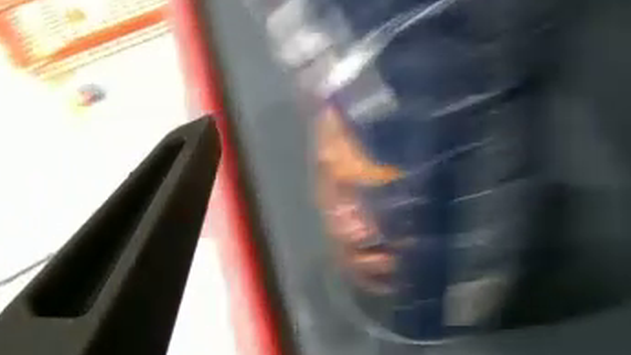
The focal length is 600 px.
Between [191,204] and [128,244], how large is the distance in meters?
0.021

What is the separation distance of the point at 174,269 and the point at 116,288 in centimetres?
2.0

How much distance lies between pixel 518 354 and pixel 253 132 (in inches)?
5.78

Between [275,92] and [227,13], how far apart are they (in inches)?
2.66

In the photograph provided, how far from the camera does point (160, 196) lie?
4.04 inches

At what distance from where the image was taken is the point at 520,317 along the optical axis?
0.673 ft

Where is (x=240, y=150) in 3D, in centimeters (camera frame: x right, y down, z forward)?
(-3.1, -1.2, 26.9)

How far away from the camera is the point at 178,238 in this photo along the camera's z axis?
0.107 meters

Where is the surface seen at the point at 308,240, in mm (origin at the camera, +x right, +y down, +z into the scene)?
(-2, 25, 239)

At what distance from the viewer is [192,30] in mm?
325

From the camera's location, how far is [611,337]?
19.6 cm

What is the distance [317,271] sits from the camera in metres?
0.230

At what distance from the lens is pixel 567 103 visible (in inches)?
10.09

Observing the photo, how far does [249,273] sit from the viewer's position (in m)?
0.233

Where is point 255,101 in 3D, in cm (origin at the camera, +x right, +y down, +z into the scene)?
(-2.7, -3.5, 28.6)

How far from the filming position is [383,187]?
0.142 meters

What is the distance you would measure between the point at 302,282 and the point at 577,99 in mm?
145
